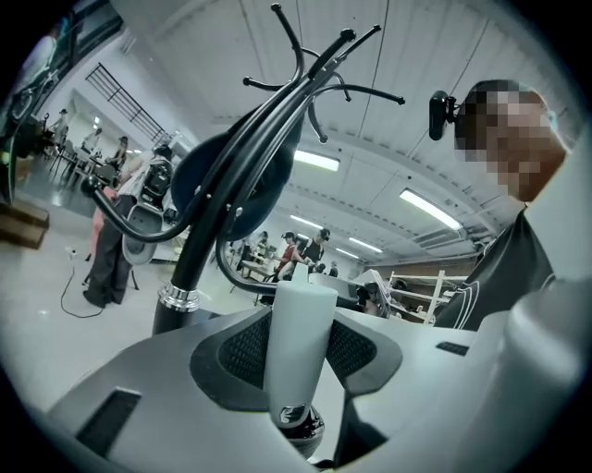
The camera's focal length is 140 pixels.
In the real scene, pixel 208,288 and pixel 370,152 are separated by 3.23 m, point to point.
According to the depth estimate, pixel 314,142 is 1.85 m from the camera.
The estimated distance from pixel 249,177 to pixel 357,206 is 3.32 m.
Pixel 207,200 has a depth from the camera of 0.14 m.
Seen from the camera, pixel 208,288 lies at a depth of 2.17 m.
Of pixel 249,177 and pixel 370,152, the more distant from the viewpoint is pixel 370,152.
